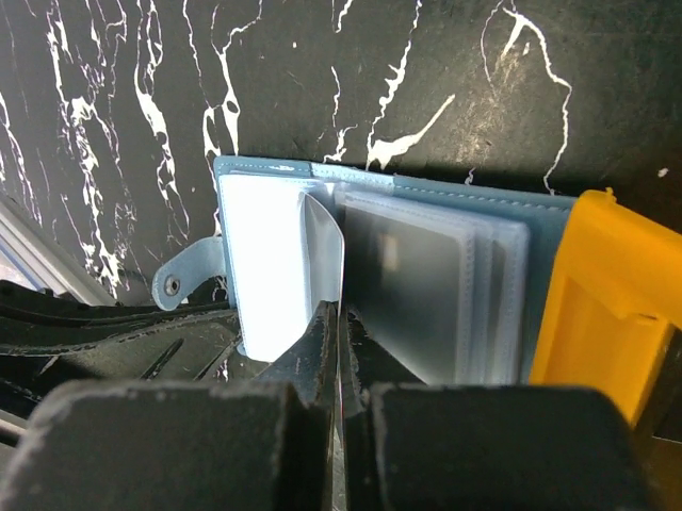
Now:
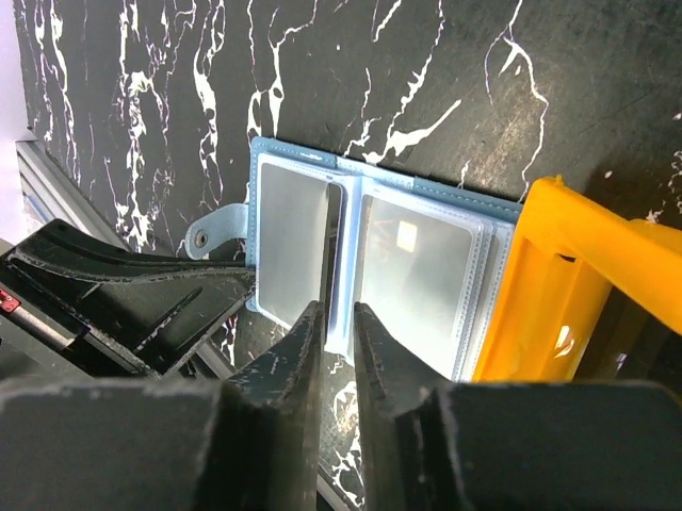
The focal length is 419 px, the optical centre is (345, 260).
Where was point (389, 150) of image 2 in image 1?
[372, 163]
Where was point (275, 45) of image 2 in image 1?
[221, 50]
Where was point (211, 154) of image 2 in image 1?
[170, 183]
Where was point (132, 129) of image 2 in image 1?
[83, 162]
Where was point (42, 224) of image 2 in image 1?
[13, 268]
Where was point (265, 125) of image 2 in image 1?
[224, 145]
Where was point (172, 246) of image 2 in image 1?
[146, 286]
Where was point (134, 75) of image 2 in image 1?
[75, 101]
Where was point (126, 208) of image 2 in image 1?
[92, 247]
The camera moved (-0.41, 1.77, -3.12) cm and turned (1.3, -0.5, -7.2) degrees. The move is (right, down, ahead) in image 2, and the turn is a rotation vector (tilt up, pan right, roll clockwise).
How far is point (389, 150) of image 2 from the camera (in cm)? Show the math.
Match in image 1: (372, 163)
Lens distortion: small
With the camera's turn undone = (372, 163) rotated by (-1.3, 0.5, 7.2) degrees = (387, 177)
Parallax in y = 177 - 150 = 27 px
Pixels from centre = 177 - 260 = -83 px
Depth = (focal length · move down - pixels from centre · move ahead) / parallax = (419 · 1.77 - (-83) · (-3.12)) / 27 = (741.63 - 258.96) / 27 = 482.67 / 27 = 17.9 cm
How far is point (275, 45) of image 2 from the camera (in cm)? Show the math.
Match in image 1: (221, 50)
Lens distortion: small
With the camera's turn undone = (221, 50) rotated by (-1.3, 0.5, 7.2) degrees = (253, 49)
Parallax in x = 253 - 275 = -22 px
Pixels from centre = 253 - 345 = -92 px
Depth = (focal length · move right - pixels from centre · move ahead) / parallax = (419 · (-0.41) - (-92) · (-3.12)) / (-22) = (-171.79 - 287.04) / (-22) = -458.83 / (-22) = 20.9 cm
